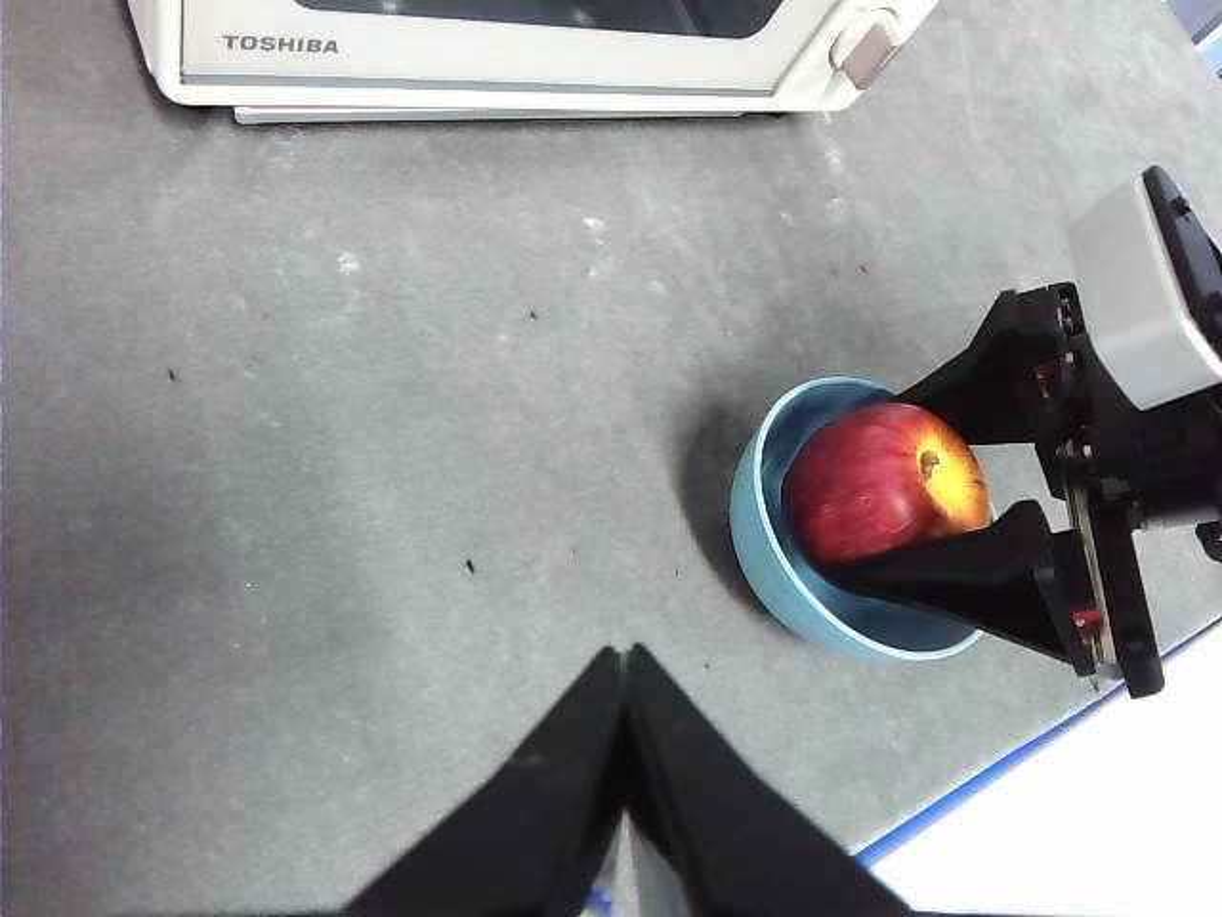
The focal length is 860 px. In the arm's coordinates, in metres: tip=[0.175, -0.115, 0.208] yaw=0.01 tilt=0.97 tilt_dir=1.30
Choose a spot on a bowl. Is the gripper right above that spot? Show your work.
Bowl: at (766, 554)
Spot straight below the gripper: (396, 855)
Error right in the picture ≈ 0.120 m
Error up in the picture ≈ 0.106 m
Picture right, in the arm's axes = (cos(yaw), sin(yaw)) = (cos(0.01), sin(0.01)) = (1.000, 0.010)
Picture up, in the arm's axes = (-sin(yaw), cos(yaw)) = (-0.010, 1.000)
Move = error right × picture right + error up × picture up = 0.120 × (1.000, 0.010) + 0.106 × (-0.010, 1.000) = (0.119, 0.107) m
Goal = tip + move = (0.175, -0.115) + (0.119, 0.107) = (0.294, -0.008) m
Length of the move = √(0.119² + 0.107²) = 0.160 m
Lined up (within 0.02 m)? 0.160 ≥ 0.02, so no
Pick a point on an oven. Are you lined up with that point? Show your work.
Oven: at (516, 50)
Spot straight below the gripper: (396, 855)
Error right in the picture ≈ -0.004 m
Error up in the picture ≈ 0.305 m
Picture right, in the arm's axes = (cos(yaw), sin(yaw)) = (cos(0.01), sin(0.01)) = (1.000, 0.010)
Picture up, in the arm's axes = (-sin(yaw), cos(yaw)) = (-0.010, 1.000)
Move = error right × picture right + error up × picture up = -0.004 × (1.000, 0.010) + 0.305 × (-0.010, 1.000) = (-0.007, 0.305) m
Goal = tip + move = (0.175, -0.115) + (-0.007, 0.305) = (0.168, 0.190) m
Length of the move = √((-0.007)² + 0.305²) = 0.305 m
Lined up (within 0.02 m)? 0.305 ≥ 0.02, so no
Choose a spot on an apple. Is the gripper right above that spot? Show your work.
Apple: at (879, 478)
Spot straight below the gripper: (396, 855)
Error right in the picture ≈ 0.151 m
Error up in the picture ≈ 0.128 m
Picture right, in the arm's axes = (cos(yaw), sin(yaw)) = (cos(0.01), sin(0.01)) = (1.000, 0.010)
Picture up, in the arm's axes = (-sin(yaw), cos(yaw)) = (-0.010, 1.000)
Move = error right × picture right + error up × picture up = 0.151 × (1.000, 0.010) + 0.128 × (-0.010, 1.000) = (0.150, 0.130) m
Goal = tip + move = (0.175, -0.115) + (0.150, 0.130) = (0.325, 0.015) m
Length of the move = √(0.150² + 0.130²) = 0.198 m
Lined up (within 0.02 m)? 0.198 ≥ 0.02, so no
